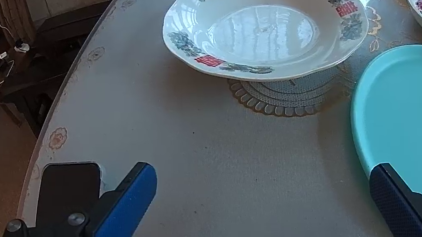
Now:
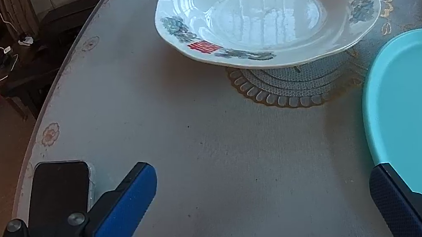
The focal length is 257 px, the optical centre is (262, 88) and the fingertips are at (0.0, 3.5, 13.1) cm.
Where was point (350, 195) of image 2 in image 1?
[340, 194]
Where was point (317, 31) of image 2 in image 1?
[310, 48]
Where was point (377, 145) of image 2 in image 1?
[365, 150]
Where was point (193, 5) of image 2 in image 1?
[195, 21]
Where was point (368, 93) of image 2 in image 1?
[357, 103]
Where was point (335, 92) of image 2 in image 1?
[326, 103]
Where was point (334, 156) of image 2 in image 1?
[326, 160]
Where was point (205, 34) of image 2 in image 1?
[208, 48]
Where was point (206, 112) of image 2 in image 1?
[210, 119]
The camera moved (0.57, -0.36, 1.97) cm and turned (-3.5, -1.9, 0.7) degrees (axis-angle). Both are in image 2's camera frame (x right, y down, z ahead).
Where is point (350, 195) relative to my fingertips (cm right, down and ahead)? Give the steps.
Same point in image 1: (340, 194)
Lens distortion: significant, but it mostly cancels in the depth
Corrected for the turn = (340, 194) rotated by (3.5, 1.9, -0.7) degrees = (349, 176)
Shift in y = 176 - 195 = -19 px
Pixels from centre = 176 - 88 = 88 px
Depth = (focal length * move down - pixels from centre * move ahead) / shift = (257 * (-0.36) - 88 * 1.97) / (-19) = (-92.52 - 173.36) / (-19) = -265.88 / (-19) = 14.0 cm
Right of the camera ~ 5.3 cm
Down from the camera ~ 6.5 cm
From the fingertips = (right, down, depth) - fingertips = (5.3, 6.5, 14.0) - (0.0, 3.5, 13.1) = (5.3, 3.0, 0.9) cm
Between the fingers? no
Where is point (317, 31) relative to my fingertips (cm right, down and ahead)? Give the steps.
Same point in image 1: (310, 48)
Lens distortion: small
Corrected for the turn = (310, 48) rotated by (3.5, 1.9, -0.7) degrees = (319, 31)
Shift in x = 319 - 317 = 2 px, too small to triangulate
Depth by eye ~ 21.4 cm
Right of the camera ~ 4.8 cm
Down from the camera ~ -4.9 cm
From the fingertips = (right, down, depth) - fingertips = (4.8, -4.9, 21.4) - (0.0, 3.5, 13.1) = (4.8, -8.4, 8.3) cm
Between the fingers? no
